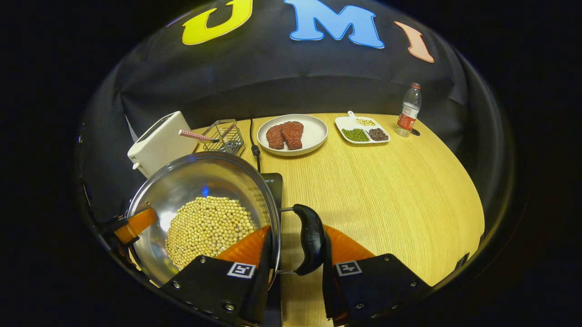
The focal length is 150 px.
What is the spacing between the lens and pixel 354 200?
27.3cm

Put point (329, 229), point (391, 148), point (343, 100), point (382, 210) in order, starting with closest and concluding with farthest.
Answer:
point (329, 229) < point (382, 210) < point (391, 148) < point (343, 100)

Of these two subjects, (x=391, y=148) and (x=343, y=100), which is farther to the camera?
(x=343, y=100)

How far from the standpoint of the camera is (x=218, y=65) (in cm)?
34.9

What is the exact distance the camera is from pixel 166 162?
28.3 cm

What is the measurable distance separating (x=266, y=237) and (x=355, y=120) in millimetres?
500

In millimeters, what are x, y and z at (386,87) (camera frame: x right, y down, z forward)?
(376, -363, 415)

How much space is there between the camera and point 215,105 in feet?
1.559

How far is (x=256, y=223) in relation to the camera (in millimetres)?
177

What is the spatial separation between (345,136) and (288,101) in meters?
0.260

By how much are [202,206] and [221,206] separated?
0.038 m

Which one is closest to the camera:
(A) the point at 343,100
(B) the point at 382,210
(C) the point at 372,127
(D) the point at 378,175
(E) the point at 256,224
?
(E) the point at 256,224

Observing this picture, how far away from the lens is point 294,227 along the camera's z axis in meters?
0.246

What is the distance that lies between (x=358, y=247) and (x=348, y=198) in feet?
0.674

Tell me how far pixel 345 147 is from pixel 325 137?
6.8 cm

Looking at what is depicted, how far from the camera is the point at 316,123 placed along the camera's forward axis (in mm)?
453

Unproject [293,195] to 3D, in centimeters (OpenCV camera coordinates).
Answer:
(0.4, 6.6, 30.1)

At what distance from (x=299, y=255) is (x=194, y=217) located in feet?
0.613

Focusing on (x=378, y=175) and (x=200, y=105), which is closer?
(x=378, y=175)

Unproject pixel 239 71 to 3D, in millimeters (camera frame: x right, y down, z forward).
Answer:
(-185, -382, 384)

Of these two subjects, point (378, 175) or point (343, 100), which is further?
point (343, 100)

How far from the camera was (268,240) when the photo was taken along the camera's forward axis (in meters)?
0.103

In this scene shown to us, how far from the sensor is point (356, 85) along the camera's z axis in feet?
1.411
